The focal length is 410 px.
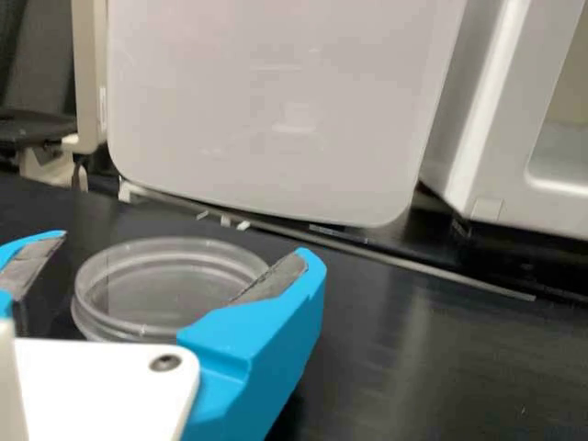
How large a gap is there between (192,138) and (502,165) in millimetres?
237

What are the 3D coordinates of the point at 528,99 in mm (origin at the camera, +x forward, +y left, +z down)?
(265, -150, -76)

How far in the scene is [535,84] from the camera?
262mm

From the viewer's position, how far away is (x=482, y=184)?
11.31 inches

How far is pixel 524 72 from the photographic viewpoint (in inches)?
10.26

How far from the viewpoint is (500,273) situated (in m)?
0.31

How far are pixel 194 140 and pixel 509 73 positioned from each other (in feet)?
0.78

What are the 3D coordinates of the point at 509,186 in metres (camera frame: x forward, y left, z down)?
(0.284, -0.147, -0.022)

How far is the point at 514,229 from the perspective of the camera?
0.30 m

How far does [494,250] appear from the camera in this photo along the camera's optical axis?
12.09 inches

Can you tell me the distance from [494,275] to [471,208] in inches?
2.13

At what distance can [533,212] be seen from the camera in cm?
28.7

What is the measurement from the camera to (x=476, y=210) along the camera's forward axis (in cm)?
29.3

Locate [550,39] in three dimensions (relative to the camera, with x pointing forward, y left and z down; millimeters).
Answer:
(252, -156, -109)

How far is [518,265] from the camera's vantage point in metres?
0.30
